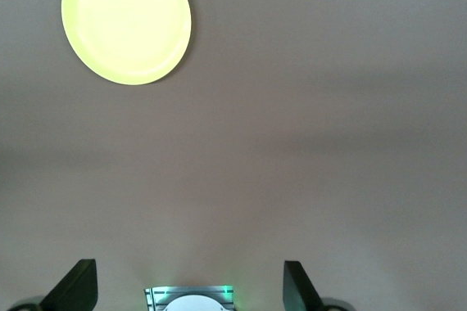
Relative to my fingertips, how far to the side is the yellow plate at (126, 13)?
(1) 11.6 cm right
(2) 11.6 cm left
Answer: 2
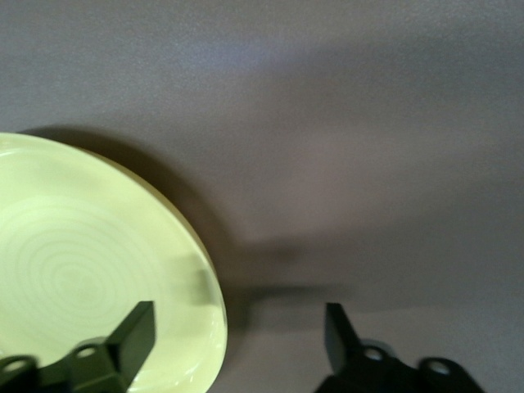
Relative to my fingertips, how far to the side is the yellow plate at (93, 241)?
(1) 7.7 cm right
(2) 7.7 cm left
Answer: 2
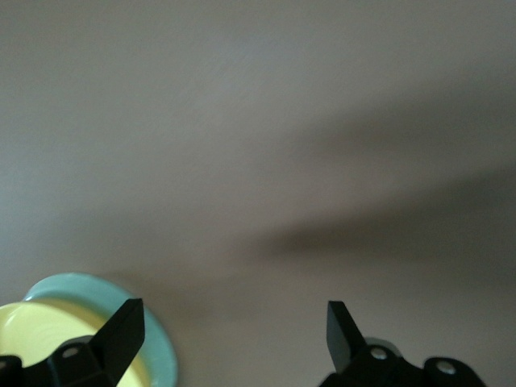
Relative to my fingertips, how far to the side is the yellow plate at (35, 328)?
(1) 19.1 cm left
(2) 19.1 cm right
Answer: 1
